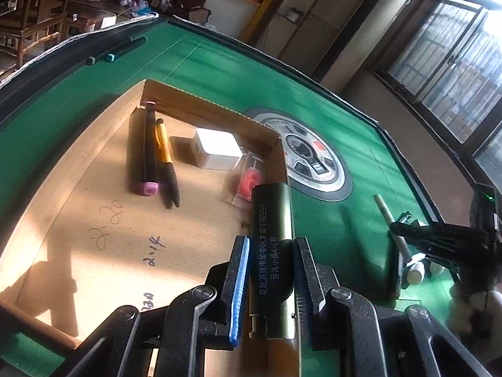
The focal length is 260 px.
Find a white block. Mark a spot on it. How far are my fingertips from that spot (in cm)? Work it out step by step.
Where the fingertips would meet: at (268, 243), depth ~ 13.1 cm
White block: at (215, 149), depth ~ 28.2 cm
Ahead = object depth - fingertip depth = 28.2 - 13.1 = 15.1 cm
Right of the fingertips ~ -5.9 cm
Down from the fingertips ~ -6.5 cm
Distance = sqrt(ahead**2 + right**2 + down**2) = sqrt(15.1**2 + (-5.9)**2 + (-6.5)**2) = 17.5 cm
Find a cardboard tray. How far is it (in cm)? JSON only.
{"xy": [90, 247], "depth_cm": 15.5}
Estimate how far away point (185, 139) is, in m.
0.301
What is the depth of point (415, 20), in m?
1.756
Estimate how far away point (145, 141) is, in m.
0.248
